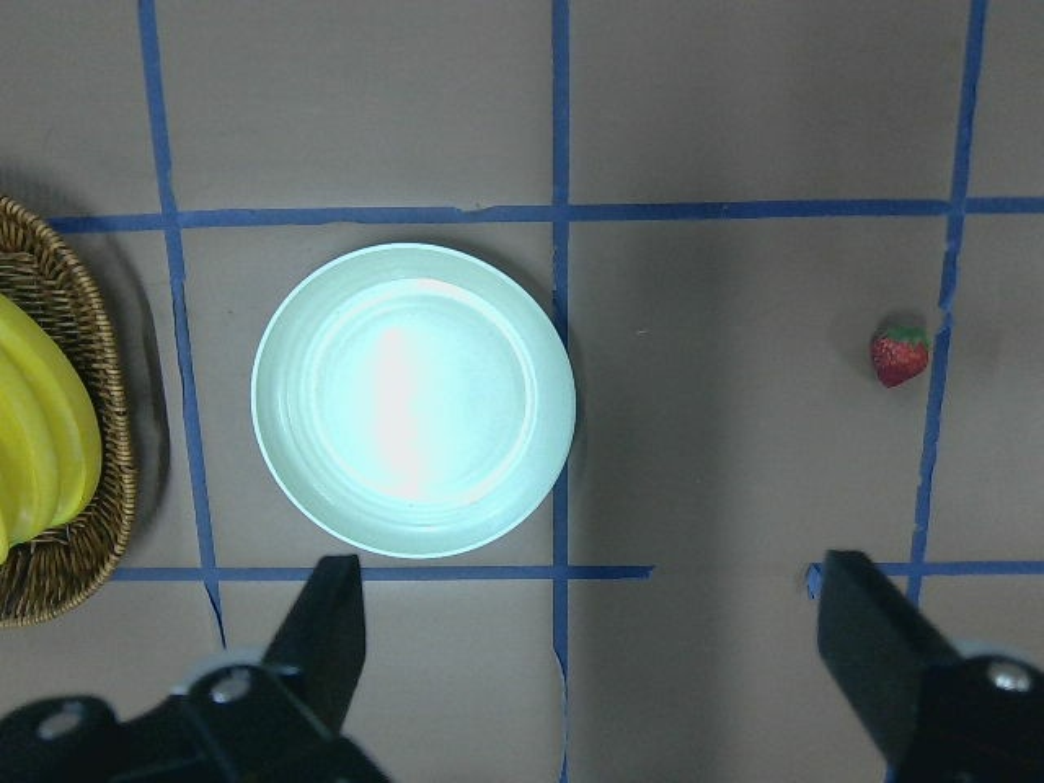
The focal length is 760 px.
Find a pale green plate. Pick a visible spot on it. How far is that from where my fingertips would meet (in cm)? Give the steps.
Where the fingertips would meet: pixel (589, 573), depth ≈ 15.9 cm
Pale green plate: pixel (415, 392), depth ≈ 47.6 cm
Forward = object depth - fingertip depth = 47.6 - 15.9 = 31.7 cm
Right of the fingertips ≈ -8.6 cm
Down from the fingertips ≈ -3.6 cm
Total distance = √(forward² + right² + down²) = √(31.7² + (-8.6)² + (-3.6)²) = 33.0 cm
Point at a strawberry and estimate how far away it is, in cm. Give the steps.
Pixel: (898, 346)
Opposite edges: (887, 327), (911, 375)
Apparent size = √((911 - 887)² + (375 - 327)²) = 54 px
True size ≈ 3.2 cm
Depth = focal length × true size / apparent size = 760 × 3.2 / 54 = 45.0 cm
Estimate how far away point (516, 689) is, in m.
0.533
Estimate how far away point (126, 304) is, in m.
0.472
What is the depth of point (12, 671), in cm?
53.3
